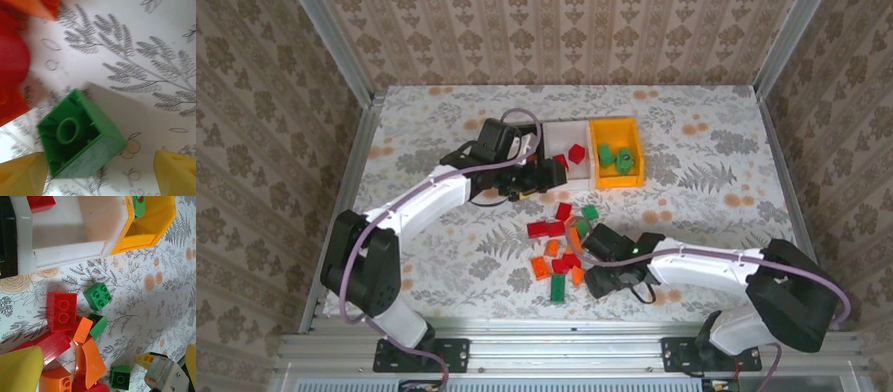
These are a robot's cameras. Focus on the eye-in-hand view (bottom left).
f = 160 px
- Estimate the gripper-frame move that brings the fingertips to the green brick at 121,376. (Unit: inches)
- Right: 1 inch, down: 7 inches and forward: 5 inches
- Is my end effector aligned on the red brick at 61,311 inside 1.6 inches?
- No
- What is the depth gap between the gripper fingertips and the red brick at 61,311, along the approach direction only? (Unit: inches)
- ~4 inches
